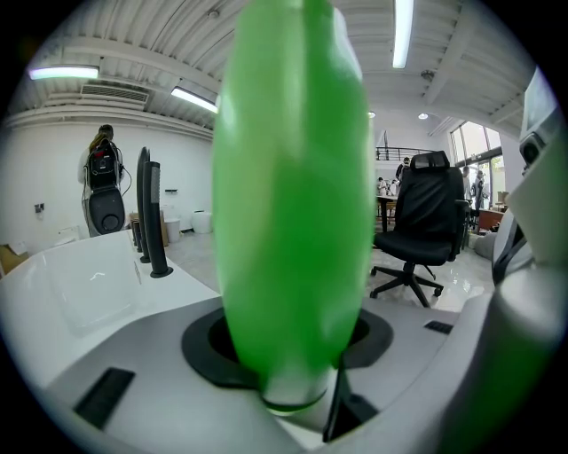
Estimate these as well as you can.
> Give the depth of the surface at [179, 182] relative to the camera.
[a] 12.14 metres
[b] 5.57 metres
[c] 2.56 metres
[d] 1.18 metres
[c] 2.56 metres
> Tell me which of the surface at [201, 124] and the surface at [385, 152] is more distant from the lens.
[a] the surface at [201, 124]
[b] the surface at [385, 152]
[b] the surface at [385, 152]
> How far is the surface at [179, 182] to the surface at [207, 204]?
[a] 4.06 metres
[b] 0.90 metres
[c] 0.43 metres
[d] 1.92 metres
[b] 0.90 metres
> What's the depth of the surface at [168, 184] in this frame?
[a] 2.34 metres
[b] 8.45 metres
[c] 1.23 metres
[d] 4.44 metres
[a] 2.34 metres
